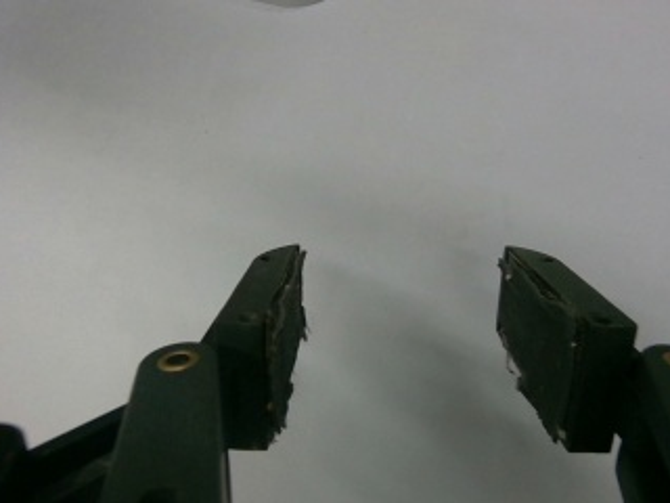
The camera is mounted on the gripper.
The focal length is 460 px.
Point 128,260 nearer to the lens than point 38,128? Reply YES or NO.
YES

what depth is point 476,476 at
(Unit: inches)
Roughly 4.4 inches from the viewpoint.

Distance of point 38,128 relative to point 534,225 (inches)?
It comes to 7.4 inches.

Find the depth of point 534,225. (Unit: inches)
About 5.4 inches.

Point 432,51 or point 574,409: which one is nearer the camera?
Point 574,409 is closest.

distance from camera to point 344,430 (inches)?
Approximately 4.7 inches.

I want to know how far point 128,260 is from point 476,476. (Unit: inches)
My estimate is 4.8 inches.

